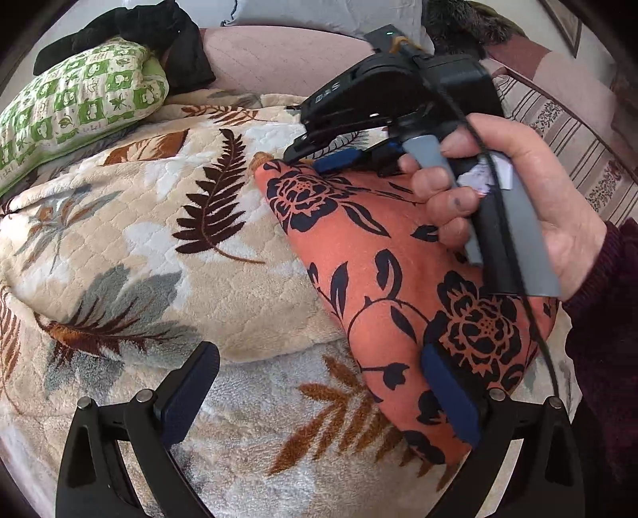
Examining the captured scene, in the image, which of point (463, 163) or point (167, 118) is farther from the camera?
point (167, 118)

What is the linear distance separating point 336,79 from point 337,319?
0.494 feet

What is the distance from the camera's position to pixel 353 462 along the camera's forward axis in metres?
0.106

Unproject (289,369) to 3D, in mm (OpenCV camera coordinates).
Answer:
(-17, 56, 134)

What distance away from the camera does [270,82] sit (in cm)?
37.5

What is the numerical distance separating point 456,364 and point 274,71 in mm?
546

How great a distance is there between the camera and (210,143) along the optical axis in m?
0.265

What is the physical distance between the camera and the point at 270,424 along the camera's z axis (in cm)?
11.3

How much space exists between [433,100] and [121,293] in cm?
23.4

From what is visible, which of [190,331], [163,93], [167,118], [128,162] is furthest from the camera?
[167,118]

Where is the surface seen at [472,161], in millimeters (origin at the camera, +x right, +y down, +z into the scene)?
(80, -59, 99)

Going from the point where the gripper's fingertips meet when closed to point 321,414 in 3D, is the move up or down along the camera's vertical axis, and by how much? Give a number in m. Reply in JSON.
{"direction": "down", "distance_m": 0.044}

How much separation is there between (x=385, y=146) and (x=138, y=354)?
23.9 cm

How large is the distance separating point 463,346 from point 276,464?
0.391 ft

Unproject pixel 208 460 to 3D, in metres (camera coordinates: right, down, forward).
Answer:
(-0.058, 0.099, 0.092)

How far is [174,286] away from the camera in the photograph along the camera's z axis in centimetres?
15.2

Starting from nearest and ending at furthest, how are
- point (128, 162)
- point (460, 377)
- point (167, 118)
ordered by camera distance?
point (460, 377) < point (128, 162) < point (167, 118)

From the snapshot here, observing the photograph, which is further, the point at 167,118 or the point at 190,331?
the point at 167,118

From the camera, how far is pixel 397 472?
10.2cm

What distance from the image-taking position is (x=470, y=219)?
106 mm

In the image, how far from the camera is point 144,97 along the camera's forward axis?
0.724 ft

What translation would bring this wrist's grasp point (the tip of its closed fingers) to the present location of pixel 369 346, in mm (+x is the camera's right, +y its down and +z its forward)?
(26, 1, -13)

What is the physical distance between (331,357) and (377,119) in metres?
0.155

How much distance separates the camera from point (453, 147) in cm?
10.1

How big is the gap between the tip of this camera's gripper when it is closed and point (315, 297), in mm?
43

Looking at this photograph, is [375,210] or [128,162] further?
[128,162]

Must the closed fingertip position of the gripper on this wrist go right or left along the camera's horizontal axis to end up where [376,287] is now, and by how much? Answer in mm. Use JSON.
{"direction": "right", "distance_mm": 30}
